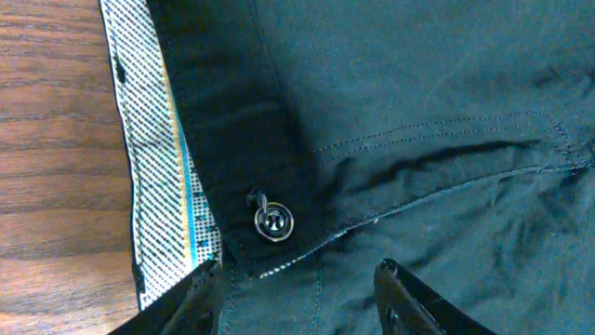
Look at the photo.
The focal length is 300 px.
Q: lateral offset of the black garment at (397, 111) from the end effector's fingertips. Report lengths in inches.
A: Right: 1.9 in
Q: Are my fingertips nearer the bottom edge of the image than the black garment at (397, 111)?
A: Yes
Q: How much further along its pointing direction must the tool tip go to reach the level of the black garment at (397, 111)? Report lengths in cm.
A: Roughly 7.7 cm
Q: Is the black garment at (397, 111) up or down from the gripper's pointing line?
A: Up
